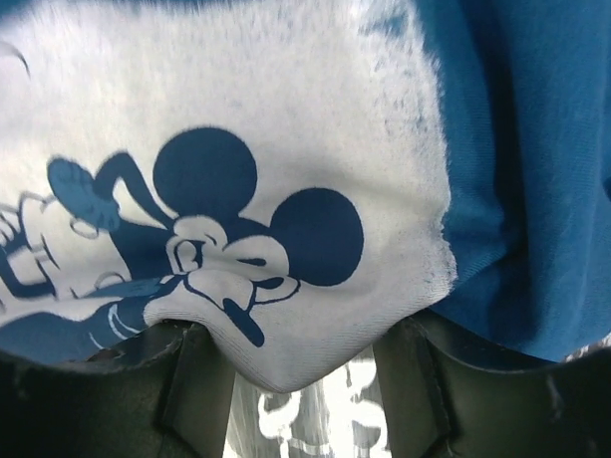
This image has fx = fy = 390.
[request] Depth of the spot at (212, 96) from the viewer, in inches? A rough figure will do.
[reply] It's about 4 inches away.
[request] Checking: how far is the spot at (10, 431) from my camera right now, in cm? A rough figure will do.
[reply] About 4 centimetres from the camera.
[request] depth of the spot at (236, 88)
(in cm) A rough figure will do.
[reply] The depth is 11 centimetres.
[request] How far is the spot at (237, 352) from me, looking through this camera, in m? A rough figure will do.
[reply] It's about 0.11 metres away.
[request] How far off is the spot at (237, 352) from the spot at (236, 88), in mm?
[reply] About 76 millimetres, straight-line.
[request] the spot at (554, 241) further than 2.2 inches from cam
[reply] yes
